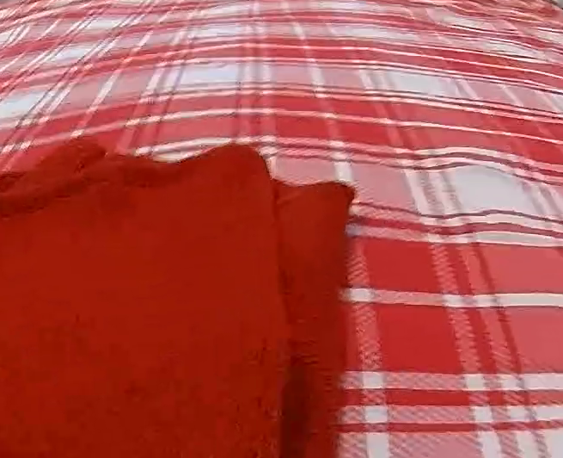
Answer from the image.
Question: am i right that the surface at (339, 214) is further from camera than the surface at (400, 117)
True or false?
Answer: False

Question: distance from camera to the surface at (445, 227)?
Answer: Around 243 millimeters

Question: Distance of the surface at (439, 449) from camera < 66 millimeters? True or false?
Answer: False

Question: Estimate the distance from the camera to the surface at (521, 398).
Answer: Around 164 millimeters

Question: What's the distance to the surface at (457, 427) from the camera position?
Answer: Around 155 millimeters

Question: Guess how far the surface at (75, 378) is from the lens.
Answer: Around 147 millimeters

